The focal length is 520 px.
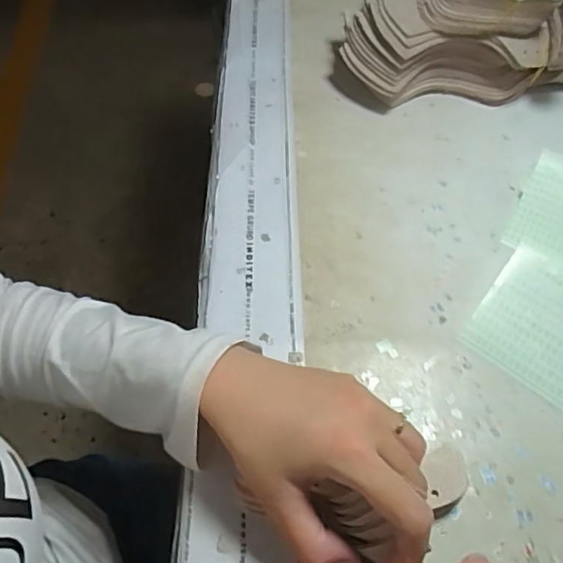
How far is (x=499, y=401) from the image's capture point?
0.334 metres

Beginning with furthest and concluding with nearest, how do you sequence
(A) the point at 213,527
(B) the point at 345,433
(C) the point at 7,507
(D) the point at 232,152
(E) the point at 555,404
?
(D) the point at 232,152
(E) the point at 555,404
(A) the point at 213,527
(B) the point at 345,433
(C) the point at 7,507

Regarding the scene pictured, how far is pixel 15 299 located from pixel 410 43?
1.184 feet

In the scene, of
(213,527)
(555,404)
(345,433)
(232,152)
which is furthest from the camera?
(232,152)

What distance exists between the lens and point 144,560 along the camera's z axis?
43.5cm

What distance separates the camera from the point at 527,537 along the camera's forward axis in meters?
0.298

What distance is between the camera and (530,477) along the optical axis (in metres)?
0.313

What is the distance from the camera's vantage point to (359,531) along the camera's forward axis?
0.264 metres

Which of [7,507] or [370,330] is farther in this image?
[370,330]

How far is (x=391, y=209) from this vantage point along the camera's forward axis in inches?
16.34

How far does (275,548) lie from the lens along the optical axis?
29.1cm

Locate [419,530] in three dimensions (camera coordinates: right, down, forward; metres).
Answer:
(0.060, 0.108, 0.234)

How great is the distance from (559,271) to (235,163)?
262 millimetres

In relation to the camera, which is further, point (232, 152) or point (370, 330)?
point (232, 152)

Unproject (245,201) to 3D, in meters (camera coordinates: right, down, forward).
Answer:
(-0.029, -0.065, 0.417)

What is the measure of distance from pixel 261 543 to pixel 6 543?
134mm

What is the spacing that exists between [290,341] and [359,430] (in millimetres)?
111

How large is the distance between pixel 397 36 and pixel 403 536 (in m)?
0.369

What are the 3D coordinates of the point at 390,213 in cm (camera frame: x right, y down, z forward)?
(8.8, -5.5, 41.3)

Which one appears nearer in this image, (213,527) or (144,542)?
(213,527)

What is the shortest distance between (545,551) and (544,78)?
0.392 meters

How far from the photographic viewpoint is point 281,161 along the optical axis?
436mm

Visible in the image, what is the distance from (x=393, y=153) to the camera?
448 mm
